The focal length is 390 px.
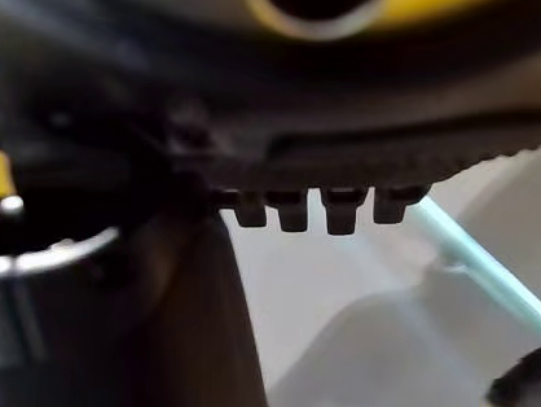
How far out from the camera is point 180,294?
0.047 meters

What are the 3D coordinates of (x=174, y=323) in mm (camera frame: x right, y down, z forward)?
(-12, 15, 46)

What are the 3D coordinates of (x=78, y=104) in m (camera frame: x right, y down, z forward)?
(-0.023, -0.011, 0.048)

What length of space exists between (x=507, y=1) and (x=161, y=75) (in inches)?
1.44

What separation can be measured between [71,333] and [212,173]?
25 millimetres

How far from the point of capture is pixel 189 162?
50 millimetres

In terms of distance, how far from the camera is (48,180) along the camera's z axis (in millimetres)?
49

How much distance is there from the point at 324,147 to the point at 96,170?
0.093 ft

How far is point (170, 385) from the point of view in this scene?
46 mm

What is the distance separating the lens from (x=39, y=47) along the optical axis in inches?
1.79

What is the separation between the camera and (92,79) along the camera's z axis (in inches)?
1.82

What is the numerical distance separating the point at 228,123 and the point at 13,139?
0.085 feet

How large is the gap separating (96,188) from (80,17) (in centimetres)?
1.8

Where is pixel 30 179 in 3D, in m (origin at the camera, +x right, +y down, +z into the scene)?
(-0.029, -0.003, 0.049)

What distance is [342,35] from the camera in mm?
43

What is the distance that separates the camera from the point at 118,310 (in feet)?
0.139

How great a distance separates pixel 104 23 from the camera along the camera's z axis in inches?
1.73
